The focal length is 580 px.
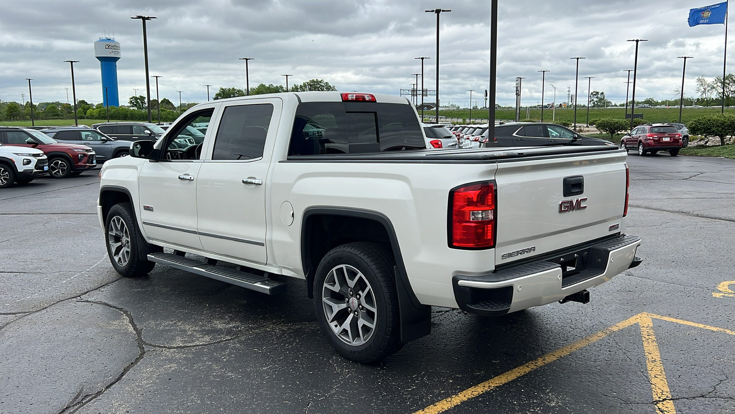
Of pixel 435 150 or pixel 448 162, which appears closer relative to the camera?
pixel 448 162

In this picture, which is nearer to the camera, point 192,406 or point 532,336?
point 192,406

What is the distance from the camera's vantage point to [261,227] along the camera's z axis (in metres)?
4.71

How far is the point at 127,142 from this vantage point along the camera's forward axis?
23000 mm

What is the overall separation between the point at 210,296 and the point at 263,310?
2.64 feet

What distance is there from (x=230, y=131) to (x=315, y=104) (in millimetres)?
864

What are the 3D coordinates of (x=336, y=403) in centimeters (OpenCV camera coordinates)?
(-19, 121, 359)

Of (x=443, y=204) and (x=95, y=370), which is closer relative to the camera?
(x=443, y=204)

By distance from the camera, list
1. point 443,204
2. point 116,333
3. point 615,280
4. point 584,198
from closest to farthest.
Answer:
point 443,204 → point 584,198 → point 116,333 → point 615,280

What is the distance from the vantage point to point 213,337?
4.74 metres

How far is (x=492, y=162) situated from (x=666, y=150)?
30.5 meters

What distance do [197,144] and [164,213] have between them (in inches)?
30.5

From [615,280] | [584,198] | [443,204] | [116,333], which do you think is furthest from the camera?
[615,280]

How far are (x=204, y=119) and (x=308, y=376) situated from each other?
287 cm

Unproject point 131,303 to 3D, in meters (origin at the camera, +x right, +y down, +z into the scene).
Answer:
(-2.30, 0.94, 5.66)

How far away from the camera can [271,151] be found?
4.70 meters

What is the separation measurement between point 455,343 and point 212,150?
9.04ft

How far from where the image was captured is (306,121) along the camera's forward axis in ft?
16.0

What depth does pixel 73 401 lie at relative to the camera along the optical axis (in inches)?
144

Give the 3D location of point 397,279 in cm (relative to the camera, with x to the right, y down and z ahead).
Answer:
(19, 48, 382)

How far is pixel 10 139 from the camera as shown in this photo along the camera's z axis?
1955cm

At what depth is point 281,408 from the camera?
3.53m

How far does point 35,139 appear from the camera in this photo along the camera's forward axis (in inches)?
773
